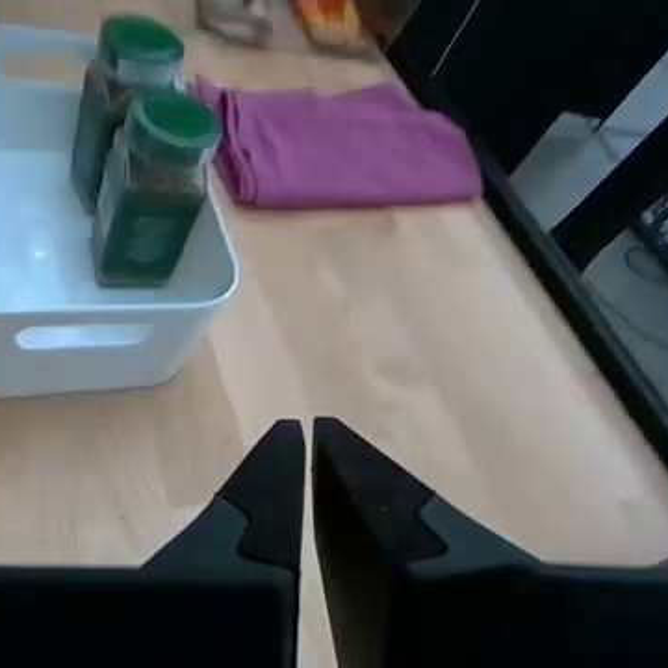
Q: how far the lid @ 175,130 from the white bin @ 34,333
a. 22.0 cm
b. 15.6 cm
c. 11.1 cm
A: c
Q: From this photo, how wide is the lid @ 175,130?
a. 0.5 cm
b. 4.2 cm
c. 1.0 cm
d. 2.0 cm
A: b
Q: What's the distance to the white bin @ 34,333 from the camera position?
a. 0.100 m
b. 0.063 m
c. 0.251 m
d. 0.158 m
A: c
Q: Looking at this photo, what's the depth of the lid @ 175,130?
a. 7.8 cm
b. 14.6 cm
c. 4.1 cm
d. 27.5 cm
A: d
